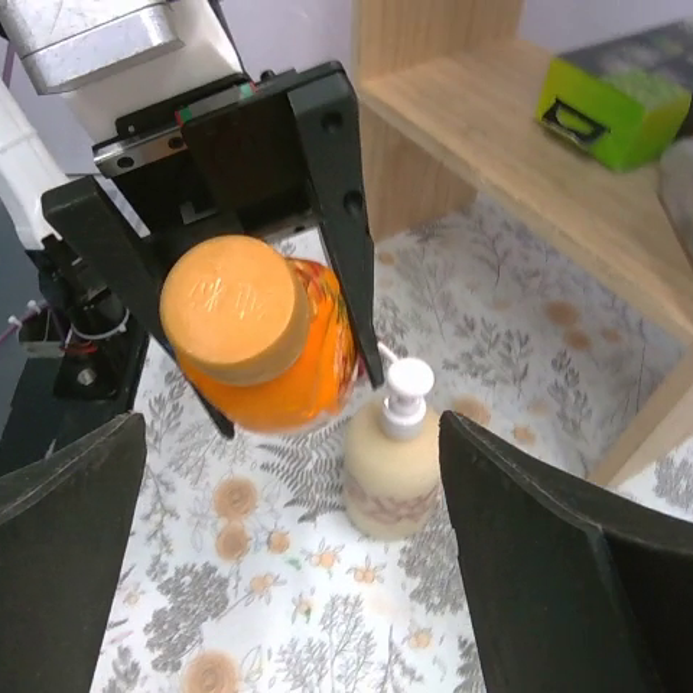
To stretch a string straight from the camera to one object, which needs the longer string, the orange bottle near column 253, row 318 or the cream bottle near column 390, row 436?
The cream bottle.
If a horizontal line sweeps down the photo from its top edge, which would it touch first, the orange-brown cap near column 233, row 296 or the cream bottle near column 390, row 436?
The orange-brown cap.
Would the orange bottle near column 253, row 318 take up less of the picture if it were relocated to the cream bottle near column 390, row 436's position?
Yes.
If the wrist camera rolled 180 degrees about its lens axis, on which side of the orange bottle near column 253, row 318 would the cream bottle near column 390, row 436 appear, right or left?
Left.
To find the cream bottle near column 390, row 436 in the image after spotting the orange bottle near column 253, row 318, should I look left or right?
Right.
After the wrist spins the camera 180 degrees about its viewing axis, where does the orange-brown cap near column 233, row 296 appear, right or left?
Right.
